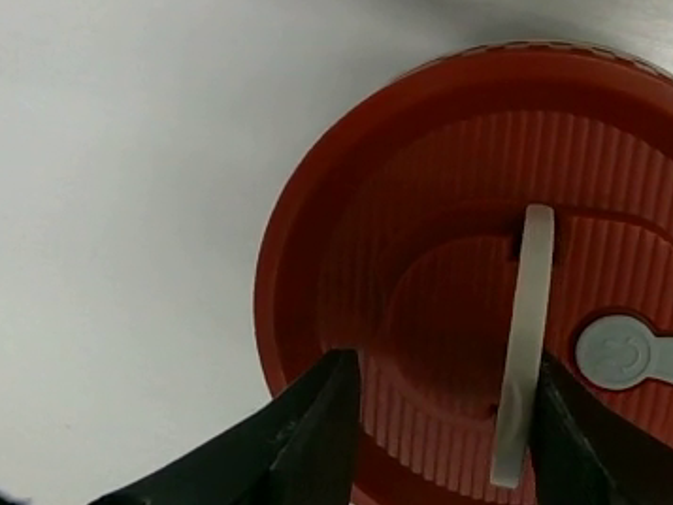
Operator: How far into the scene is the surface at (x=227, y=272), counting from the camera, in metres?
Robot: 0.228 metres.
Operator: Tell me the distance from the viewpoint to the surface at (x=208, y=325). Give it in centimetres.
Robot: 23.6 centimetres.
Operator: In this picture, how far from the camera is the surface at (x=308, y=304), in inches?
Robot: 6.4 inches.
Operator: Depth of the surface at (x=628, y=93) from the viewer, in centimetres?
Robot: 12.5 centimetres.
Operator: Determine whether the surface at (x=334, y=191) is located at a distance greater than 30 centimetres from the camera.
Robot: No.
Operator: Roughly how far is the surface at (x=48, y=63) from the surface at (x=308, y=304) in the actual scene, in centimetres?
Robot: 11.7 centimetres.
